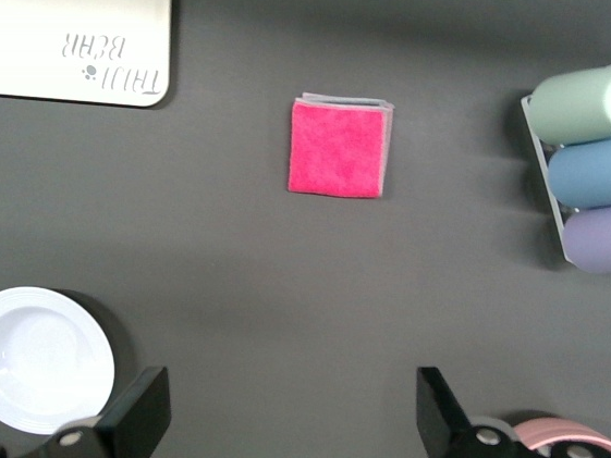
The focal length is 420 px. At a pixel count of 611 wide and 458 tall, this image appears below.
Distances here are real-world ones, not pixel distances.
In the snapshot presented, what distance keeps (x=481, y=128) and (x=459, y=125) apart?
2.9 centimetres

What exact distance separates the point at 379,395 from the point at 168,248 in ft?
1.192

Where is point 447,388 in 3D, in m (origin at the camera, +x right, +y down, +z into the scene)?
(0.044, 0.050, 0.129)

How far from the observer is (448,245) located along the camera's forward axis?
55.5cm

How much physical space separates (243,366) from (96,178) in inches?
13.02

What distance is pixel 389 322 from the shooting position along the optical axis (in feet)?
1.898

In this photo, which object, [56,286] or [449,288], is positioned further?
[56,286]

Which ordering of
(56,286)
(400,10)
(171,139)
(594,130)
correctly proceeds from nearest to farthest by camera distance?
(594,130), (400,10), (171,139), (56,286)

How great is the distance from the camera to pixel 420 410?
0.466 feet

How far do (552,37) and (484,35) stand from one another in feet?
0.271

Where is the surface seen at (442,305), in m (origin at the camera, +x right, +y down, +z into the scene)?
(0.187, 0.104, 0.569)

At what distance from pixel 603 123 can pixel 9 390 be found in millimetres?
829

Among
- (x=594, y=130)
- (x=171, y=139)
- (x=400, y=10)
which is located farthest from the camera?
(x=171, y=139)

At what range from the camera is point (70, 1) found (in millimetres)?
540

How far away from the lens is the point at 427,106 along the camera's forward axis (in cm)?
52.9

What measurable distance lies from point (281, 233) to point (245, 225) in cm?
5.0

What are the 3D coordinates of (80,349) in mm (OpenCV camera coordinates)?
(-327, 175, 611)

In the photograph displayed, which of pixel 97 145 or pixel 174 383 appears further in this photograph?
pixel 174 383

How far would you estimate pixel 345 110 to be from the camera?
52.0 cm

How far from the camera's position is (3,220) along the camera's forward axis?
1.958 ft

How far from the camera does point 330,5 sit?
51.8 cm

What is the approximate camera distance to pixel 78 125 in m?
0.566
